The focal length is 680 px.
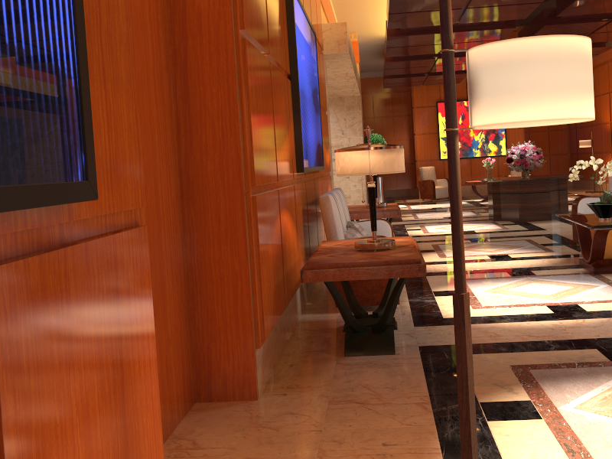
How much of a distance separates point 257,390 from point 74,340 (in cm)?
221

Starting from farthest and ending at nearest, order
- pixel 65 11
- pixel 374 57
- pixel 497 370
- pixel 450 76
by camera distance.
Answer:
pixel 374 57 → pixel 497 370 → pixel 450 76 → pixel 65 11

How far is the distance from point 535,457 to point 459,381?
116 centimetres

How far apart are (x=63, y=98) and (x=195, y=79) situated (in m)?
2.17

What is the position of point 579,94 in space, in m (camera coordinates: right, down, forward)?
(0.63, -0.31, 1.52)

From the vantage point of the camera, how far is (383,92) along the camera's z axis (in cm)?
2214

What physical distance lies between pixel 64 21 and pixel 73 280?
52 cm

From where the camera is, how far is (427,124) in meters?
19.9

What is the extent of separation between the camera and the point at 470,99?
1640mm

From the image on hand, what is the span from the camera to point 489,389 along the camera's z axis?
134 inches

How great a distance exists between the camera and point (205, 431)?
3160 millimetres

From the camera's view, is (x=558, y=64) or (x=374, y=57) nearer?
(x=558, y=64)

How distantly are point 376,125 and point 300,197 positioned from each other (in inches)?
682

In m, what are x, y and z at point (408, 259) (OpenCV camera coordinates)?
(0.59, 0.17, 3.89)

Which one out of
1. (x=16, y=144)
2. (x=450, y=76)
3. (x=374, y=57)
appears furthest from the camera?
(x=374, y=57)

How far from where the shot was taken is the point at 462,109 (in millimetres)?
19715

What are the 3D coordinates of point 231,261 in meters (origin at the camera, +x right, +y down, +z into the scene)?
(-0.38, 0.16, 3.47)

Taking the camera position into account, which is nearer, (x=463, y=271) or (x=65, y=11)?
(x=65, y=11)

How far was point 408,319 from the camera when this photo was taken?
503 cm

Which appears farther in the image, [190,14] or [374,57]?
[374,57]

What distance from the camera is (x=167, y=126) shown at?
3304mm

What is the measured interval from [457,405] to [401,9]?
23.6 feet

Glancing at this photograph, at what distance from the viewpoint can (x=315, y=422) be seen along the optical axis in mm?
3160
